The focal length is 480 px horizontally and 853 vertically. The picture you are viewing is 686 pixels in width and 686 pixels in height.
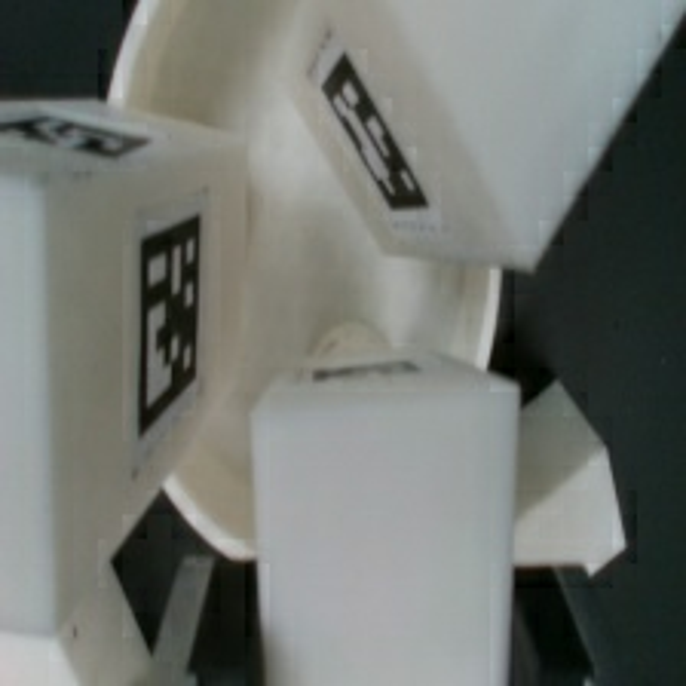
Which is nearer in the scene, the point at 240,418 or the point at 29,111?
the point at 29,111

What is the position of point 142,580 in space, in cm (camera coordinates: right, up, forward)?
(-7.1, -4.8, 16.9)

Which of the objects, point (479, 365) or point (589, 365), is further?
point (589, 365)

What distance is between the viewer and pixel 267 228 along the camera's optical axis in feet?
0.462

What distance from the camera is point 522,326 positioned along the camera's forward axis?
0.161m

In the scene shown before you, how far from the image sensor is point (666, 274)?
16.1 cm

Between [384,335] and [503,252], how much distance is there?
8.5cm

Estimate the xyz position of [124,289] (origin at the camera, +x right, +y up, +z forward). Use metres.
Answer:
(-0.034, 0.004, 0.075)

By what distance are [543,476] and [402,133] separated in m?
0.094

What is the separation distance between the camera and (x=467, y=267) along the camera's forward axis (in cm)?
14.4

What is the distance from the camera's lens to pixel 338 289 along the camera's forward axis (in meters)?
0.147

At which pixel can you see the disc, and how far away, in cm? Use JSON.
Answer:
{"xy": [292, 154], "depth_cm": 13.9}

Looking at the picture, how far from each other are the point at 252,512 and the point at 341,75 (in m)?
0.087

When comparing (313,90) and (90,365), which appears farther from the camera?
(313,90)

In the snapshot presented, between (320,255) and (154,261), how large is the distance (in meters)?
0.067

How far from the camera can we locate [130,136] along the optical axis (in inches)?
3.58

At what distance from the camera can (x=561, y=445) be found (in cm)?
14.5

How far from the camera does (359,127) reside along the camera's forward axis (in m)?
0.089
